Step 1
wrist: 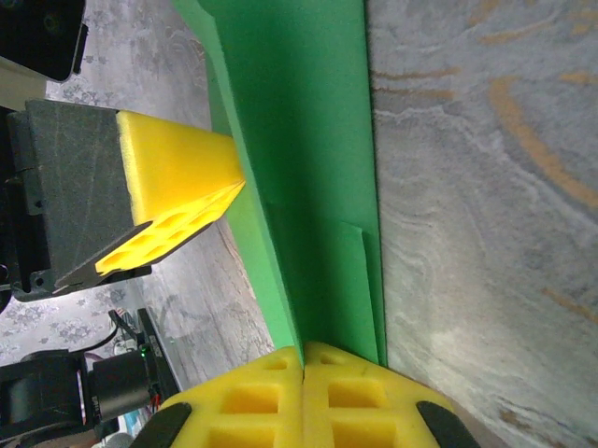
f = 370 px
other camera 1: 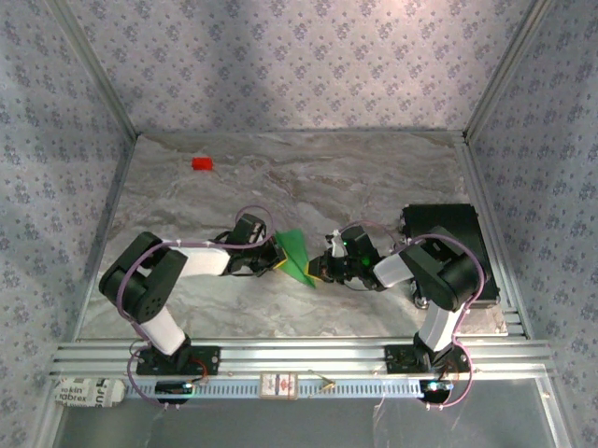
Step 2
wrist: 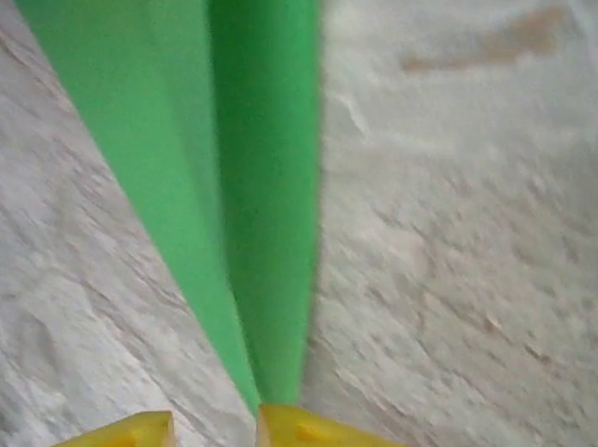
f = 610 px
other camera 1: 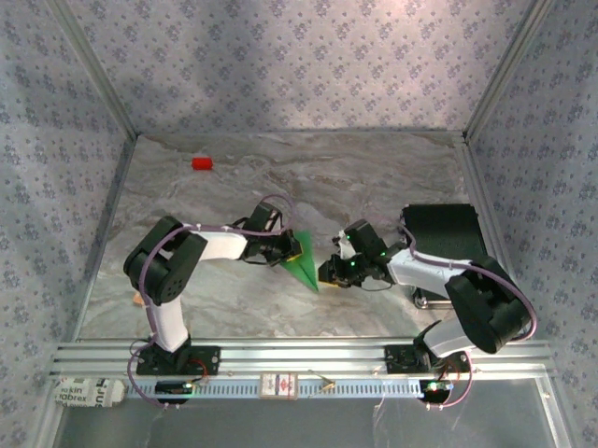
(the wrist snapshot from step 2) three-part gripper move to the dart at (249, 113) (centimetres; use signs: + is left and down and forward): -1, -4, 4
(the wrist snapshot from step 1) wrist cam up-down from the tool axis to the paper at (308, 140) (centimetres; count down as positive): -5
